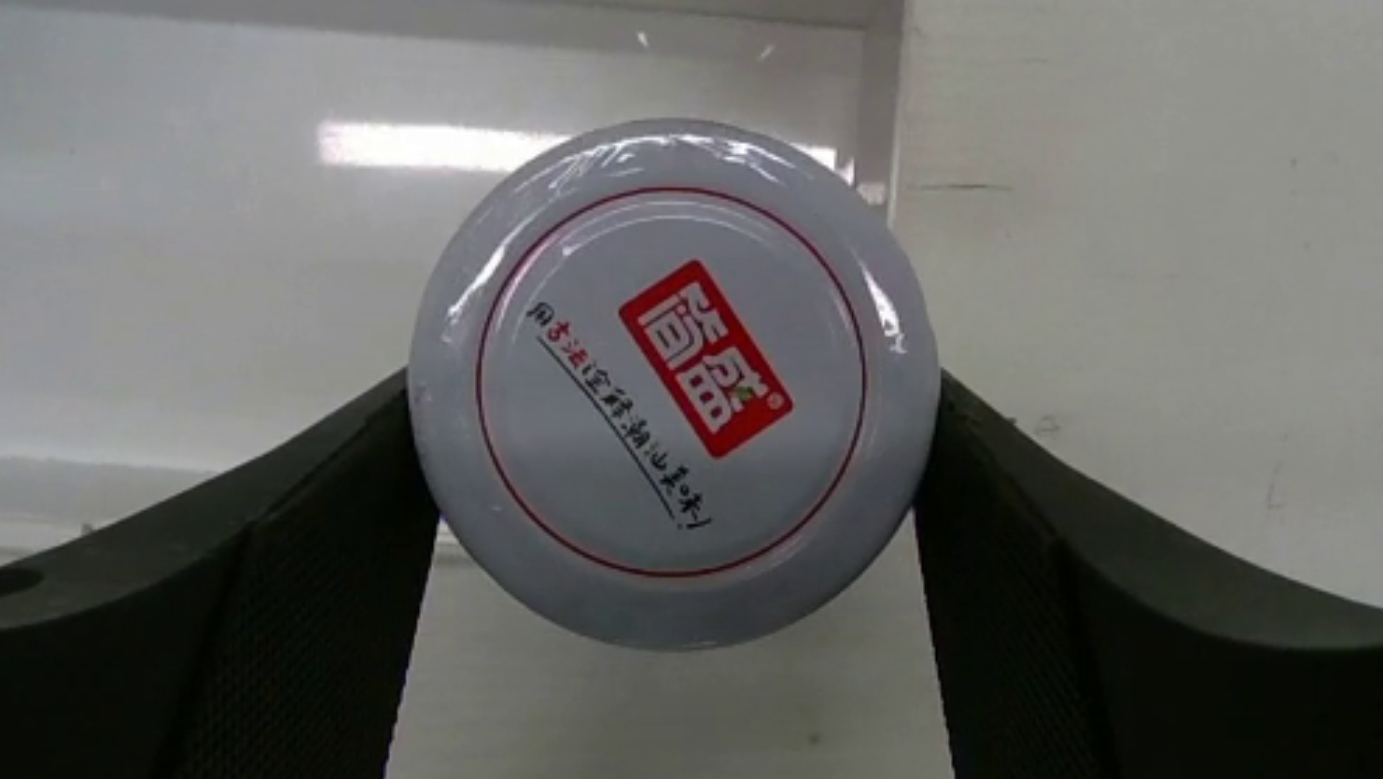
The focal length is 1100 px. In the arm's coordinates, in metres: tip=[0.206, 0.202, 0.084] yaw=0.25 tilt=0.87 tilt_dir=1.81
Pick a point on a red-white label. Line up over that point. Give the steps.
Red-white label: pixel (681, 323)
Spot straight below the gripper: (682, 393)
Gap right in the image ≈ 0.001 m
Gap up in the image ≈ 0.011 m
Image right, in the arm's axes = (cos(yaw), sin(yaw)) = (cos(0.25), sin(0.25)) = (0.969, 0.247)
Image up, in the arm's axes = (-sin(yaw), cos(yaw)) = (-0.247, 0.969)
Move = gap right * image right + gap up * image up = 0.001 * (0.969, 0.247) + 0.011 * (-0.247, 0.969) = (-0.002, 0.011) m
Target = tip + move = (0.206, 0.202) + (-0.002, 0.011) = (0.204, 0.213) m
Distance to move = sqrt((-0.002)^2 + 0.011^2) = 0.011 m
Lined up to begin with (within 0.02 m)? 0.011 < 0.02, so yes
